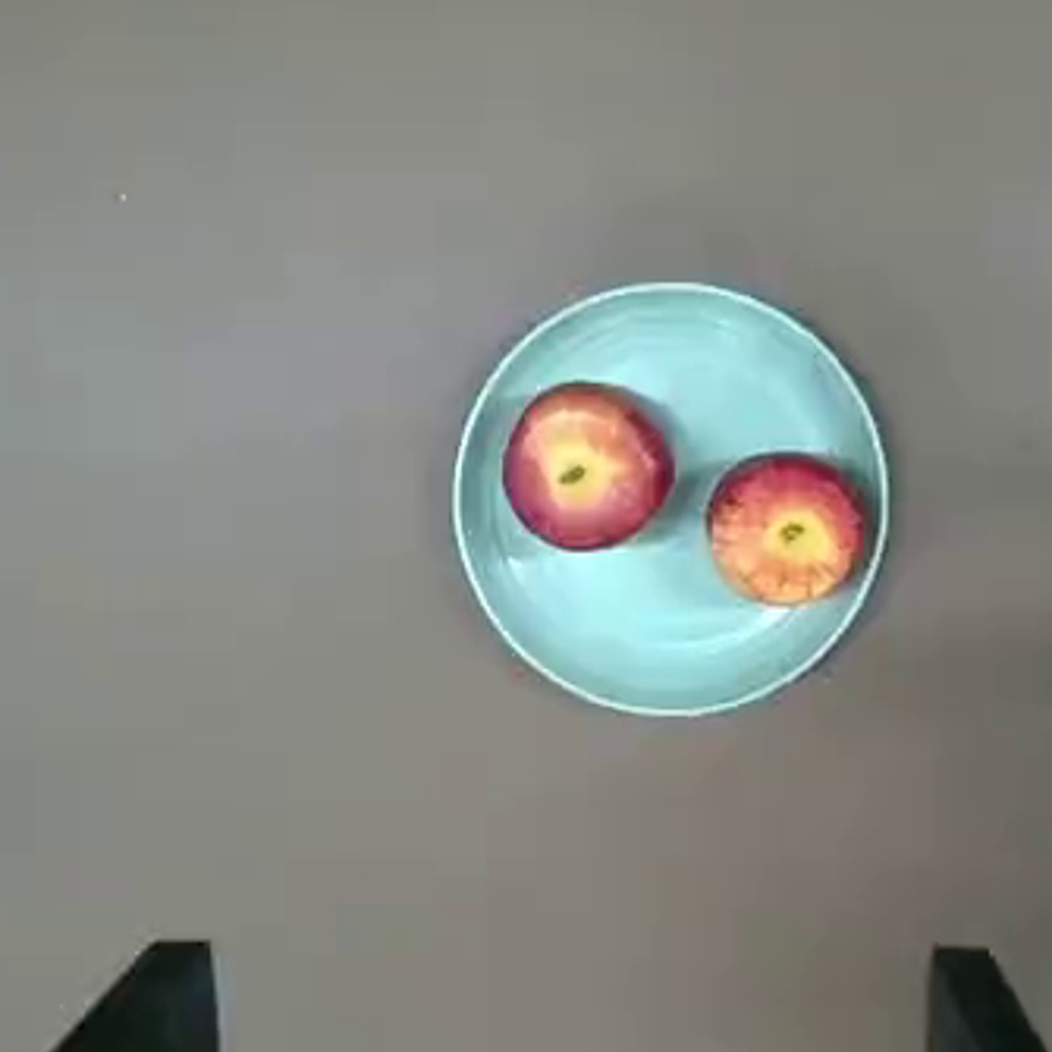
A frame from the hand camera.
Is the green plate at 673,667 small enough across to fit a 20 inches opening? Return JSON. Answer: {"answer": true}
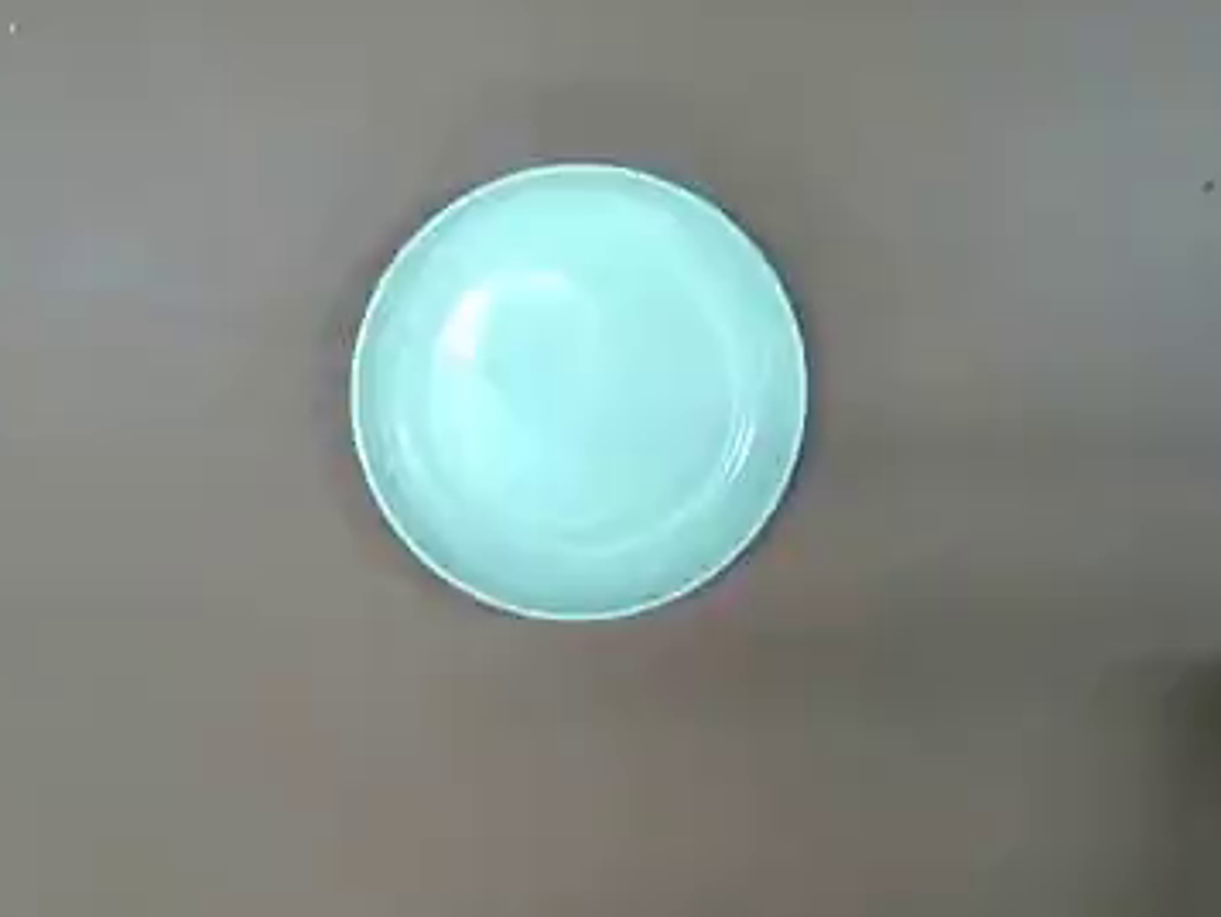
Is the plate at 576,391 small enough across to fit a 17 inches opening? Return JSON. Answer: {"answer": true}
